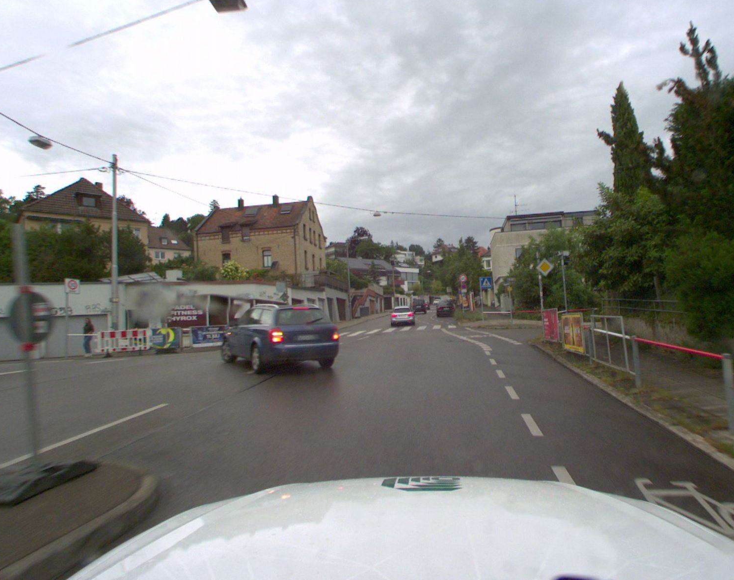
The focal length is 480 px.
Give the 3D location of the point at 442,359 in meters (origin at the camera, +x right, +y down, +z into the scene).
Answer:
(1.99, 1.76, 12.15)

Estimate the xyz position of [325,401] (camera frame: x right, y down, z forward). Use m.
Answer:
(-0.58, 1.66, 7.27)

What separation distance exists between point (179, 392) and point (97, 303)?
19.0m

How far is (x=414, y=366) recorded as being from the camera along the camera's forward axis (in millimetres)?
10849

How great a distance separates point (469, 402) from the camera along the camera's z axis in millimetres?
6905

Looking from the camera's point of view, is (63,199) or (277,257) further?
(277,257)

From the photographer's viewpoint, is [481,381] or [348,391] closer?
[348,391]

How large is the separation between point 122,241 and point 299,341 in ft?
82.3

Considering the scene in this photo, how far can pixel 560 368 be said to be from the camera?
992cm

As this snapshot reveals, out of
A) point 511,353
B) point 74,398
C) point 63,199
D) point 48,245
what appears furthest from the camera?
point 63,199

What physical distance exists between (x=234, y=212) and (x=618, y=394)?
57091 mm

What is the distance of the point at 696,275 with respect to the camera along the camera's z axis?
751 centimetres

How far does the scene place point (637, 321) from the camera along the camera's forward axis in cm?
1176

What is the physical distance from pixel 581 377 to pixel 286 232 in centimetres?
4729

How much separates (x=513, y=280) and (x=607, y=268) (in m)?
17.3

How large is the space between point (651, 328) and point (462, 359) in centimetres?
467

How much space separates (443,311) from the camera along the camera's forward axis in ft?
150

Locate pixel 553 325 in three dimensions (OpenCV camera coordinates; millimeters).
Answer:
(5359, 1007, 13119)

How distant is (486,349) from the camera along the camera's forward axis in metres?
14.1

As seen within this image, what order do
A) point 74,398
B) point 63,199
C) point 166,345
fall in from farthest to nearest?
point 63,199, point 166,345, point 74,398

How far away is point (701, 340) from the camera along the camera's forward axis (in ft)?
26.6

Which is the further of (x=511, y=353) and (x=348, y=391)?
(x=511, y=353)

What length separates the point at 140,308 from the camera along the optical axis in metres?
26.3
